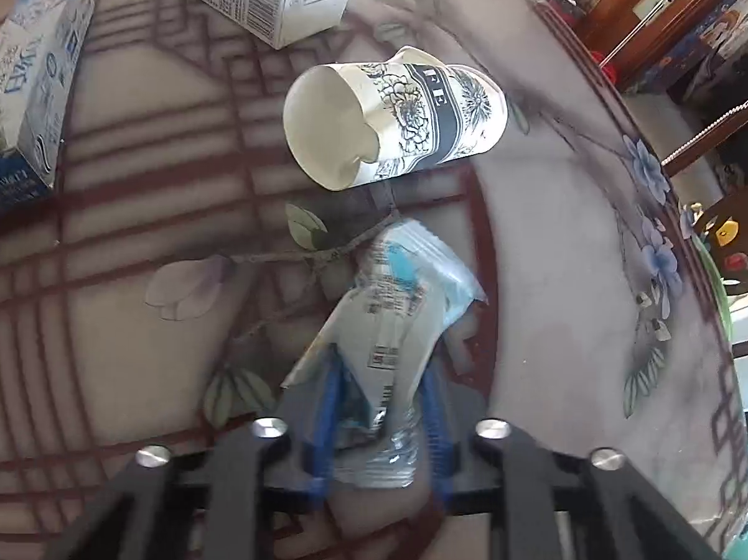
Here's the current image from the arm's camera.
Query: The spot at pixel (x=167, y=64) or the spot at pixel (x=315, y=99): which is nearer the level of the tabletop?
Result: spot at pixel (x=167, y=64)
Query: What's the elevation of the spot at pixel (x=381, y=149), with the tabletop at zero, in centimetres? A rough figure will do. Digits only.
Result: 4
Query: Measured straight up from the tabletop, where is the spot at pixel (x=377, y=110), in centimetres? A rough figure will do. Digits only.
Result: 4
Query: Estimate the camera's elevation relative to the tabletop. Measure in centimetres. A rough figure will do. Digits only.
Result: 14
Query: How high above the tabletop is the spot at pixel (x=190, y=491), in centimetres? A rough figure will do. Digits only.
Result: 6
